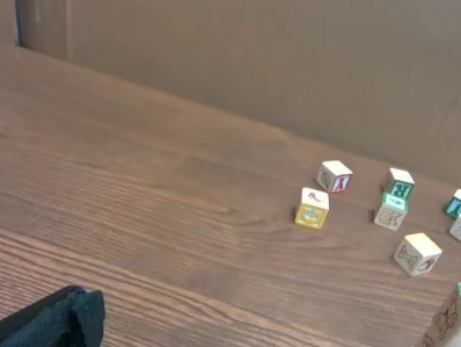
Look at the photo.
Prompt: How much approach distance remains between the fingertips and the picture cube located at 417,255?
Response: 23.6 centimeters from the fingertips.

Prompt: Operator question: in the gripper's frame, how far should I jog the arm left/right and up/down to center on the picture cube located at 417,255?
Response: The gripper should go 14.4 centimeters to the right and 16.9 centimeters down.

